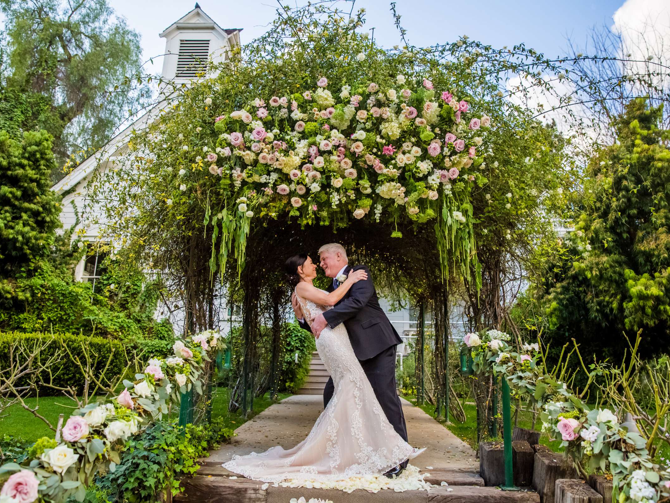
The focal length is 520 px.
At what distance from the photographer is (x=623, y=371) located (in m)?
3.48

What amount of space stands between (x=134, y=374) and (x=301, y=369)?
8.76 m

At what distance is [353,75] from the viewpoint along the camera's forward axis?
3.94 metres

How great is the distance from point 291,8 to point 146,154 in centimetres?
199

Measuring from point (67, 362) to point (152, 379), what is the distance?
657 cm

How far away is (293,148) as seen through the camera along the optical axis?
3.74 metres

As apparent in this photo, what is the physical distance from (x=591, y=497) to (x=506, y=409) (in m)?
0.89

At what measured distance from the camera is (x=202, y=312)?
4548 mm

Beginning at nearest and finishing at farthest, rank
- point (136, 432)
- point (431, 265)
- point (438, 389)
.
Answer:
1. point (136, 432)
2. point (431, 265)
3. point (438, 389)

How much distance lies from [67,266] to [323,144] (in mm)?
9243

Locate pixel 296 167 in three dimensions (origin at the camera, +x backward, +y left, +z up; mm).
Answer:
(-3662, 269, 595)

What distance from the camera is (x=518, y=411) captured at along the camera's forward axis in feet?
14.9

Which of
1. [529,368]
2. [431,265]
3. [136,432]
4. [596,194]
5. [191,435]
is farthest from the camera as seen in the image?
[596,194]

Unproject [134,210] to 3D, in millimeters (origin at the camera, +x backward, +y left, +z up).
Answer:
(-5689, 2195, 446)

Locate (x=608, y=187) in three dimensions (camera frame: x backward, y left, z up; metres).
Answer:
(-9.13, -4.85, 1.13)

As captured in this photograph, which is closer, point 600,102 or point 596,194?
point 600,102

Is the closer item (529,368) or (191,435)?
(529,368)

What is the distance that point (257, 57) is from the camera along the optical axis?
4.21 m

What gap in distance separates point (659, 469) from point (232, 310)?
4.69m

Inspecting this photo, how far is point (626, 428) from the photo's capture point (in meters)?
2.31

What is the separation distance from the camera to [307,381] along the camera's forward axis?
1177 centimetres

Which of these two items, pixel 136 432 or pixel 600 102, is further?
pixel 600 102

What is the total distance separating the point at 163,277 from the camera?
17.5 feet
